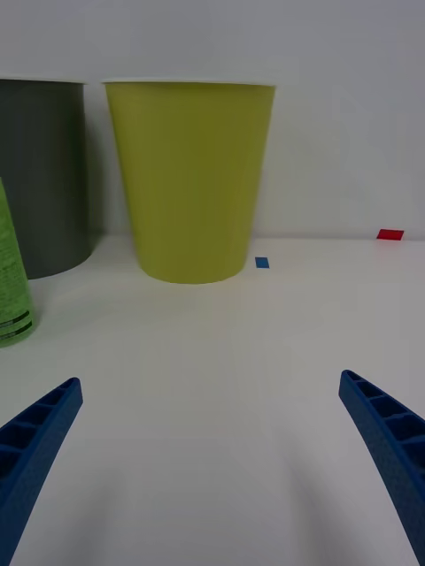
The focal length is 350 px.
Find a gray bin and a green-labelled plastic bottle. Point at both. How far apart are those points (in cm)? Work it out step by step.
Gray bin: pixel (42, 136), depth: about 37.3 cm
Green-labelled plastic bottle: pixel (17, 313), depth: about 32.4 cm
Difference across the image: about 18.8 cm
Depth difference = 37.3 - 32.4 = 4.9 cm
Total distance = sqrt(difference across the image^2 + depth difference^2) = sqrt(18.8^2 + 4.9^2) = 19.4 cm
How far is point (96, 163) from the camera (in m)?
0.54
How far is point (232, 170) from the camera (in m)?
0.38
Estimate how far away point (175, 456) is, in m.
0.23
